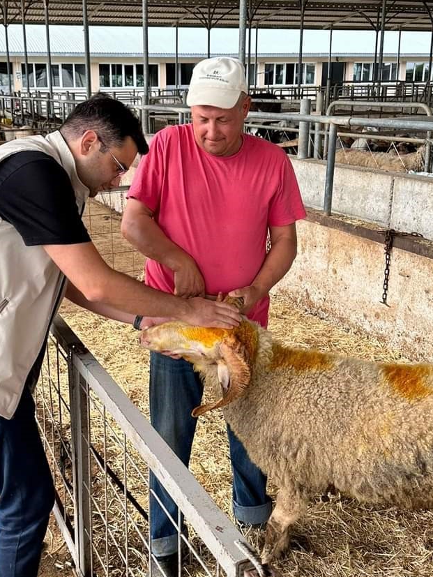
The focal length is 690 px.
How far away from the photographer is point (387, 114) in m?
17.5

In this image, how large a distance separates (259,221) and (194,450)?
180 cm

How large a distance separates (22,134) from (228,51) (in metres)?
38.5

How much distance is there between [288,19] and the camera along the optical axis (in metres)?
39.3

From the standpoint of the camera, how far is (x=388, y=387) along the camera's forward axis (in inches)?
116

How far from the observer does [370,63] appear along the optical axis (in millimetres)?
50041

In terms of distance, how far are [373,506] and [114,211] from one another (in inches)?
325

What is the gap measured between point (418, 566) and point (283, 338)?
2.86 metres

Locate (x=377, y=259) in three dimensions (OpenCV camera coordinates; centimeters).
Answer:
(132, -24, 582)

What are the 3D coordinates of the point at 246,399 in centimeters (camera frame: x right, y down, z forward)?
(13, 47, 299)

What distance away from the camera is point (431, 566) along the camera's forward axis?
3150mm

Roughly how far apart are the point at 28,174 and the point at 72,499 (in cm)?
173

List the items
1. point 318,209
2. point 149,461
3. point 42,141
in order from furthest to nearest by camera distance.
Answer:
point 318,209 → point 42,141 → point 149,461

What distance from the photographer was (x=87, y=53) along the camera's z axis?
1723cm

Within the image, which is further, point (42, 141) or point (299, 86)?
point (299, 86)

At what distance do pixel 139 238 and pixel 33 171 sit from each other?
2.55 feet

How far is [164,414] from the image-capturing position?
9.63 feet

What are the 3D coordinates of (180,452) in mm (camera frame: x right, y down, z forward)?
(-157, 698, 2970)

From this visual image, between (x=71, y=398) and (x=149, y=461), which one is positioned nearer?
(x=149, y=461)

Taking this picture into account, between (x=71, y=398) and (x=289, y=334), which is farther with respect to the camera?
(x=289, y=334)

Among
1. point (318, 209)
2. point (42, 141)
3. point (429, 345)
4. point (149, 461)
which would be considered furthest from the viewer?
point (318, 209)

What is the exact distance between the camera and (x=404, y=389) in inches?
115

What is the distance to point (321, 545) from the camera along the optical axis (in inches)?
130
